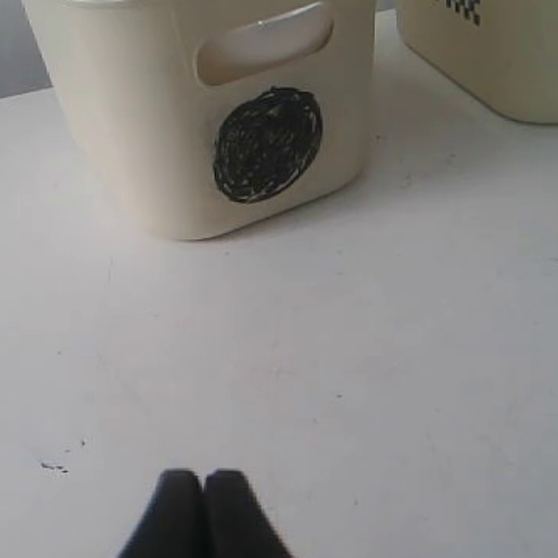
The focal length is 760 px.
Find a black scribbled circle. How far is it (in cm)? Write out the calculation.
Location: (268, 142)
Edges: (214, 173), (321, 116)
Size in pixels = √((321 - 214)² + (173 - 116)²) = 121 px
Real size ≈ 6.8 cm
Depth = focal length · real size / size in pixels = 760 · 6.8 / 121 = 42.7 cm
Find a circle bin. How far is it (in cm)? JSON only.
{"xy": [205, 146], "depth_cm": 40.8}
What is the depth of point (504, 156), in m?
0.471
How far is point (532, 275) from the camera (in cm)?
37.8
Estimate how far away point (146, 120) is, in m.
0.396
